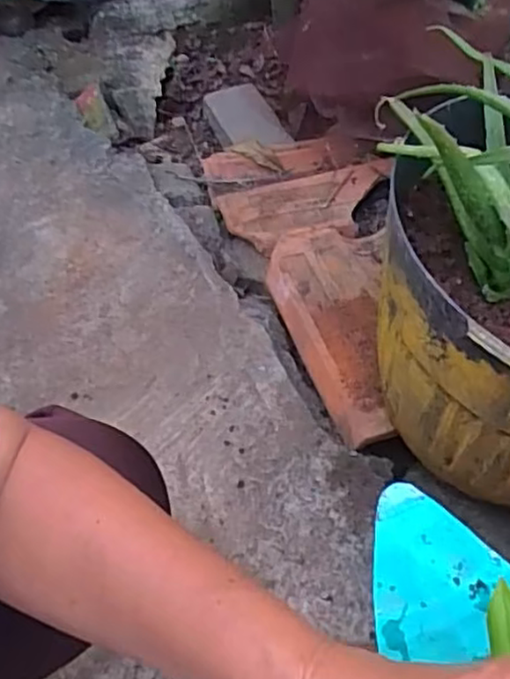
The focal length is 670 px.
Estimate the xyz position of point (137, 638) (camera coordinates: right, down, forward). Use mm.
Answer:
(-51, 130, 307)

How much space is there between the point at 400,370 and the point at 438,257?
11.2 cm

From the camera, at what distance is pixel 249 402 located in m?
0.814

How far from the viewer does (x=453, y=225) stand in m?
0.640

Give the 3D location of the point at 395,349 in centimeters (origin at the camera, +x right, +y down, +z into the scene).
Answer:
(13.1, 0.8, 63.1)

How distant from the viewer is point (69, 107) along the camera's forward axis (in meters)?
1.198

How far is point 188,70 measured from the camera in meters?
1.377

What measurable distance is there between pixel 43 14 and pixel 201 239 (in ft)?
2.449

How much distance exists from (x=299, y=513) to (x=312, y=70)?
791 mm

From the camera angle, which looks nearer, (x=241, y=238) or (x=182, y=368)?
(x=182, y=368)

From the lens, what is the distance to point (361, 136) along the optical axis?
1.099 m

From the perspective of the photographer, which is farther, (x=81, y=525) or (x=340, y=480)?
(x=340, y=480)

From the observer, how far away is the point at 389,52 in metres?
0.973

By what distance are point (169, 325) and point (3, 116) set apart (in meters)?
0.592

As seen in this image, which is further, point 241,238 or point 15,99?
point 15,99

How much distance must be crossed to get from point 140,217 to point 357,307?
379 mm

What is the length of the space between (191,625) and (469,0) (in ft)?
5.397

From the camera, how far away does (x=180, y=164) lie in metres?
1.173

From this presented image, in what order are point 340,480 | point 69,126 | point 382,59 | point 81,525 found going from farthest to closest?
point 69,126
point 382,59
point 340,480
point 81,525

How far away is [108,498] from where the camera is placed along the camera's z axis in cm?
32.8

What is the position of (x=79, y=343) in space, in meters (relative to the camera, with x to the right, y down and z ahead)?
(-0.231, 0.005, 0.887)

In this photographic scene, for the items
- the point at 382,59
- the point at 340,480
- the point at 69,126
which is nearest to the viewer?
the point at 340,480

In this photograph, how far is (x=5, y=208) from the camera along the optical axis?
1.041 metres
